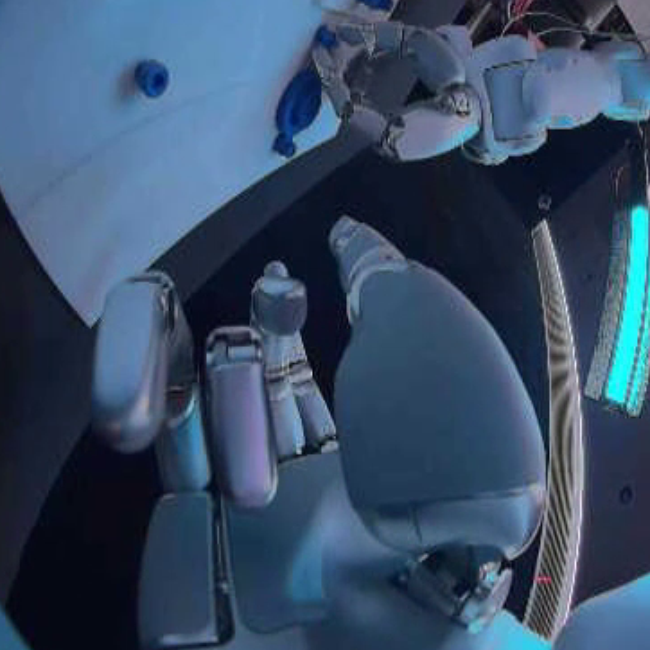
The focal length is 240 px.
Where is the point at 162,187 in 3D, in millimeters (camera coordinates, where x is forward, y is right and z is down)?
(140, -119, -77)

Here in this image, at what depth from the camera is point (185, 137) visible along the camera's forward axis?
0.130 metres

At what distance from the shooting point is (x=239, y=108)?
153 mm

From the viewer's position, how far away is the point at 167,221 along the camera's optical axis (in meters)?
0.167

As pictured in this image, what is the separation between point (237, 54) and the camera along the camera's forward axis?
11.4 centimetres

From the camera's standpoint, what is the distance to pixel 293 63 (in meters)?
0.161

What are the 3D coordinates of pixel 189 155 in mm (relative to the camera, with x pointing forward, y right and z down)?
(144, -101, -98)

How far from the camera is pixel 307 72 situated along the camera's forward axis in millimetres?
181

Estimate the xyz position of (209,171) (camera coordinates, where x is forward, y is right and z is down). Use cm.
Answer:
(17.5, -10.0, -10.2)

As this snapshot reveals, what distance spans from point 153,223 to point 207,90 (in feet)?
0.288

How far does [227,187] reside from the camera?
211mm

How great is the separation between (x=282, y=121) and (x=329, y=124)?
14.9cm

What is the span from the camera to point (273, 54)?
13.7 centimetres

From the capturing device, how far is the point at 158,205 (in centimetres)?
14.7
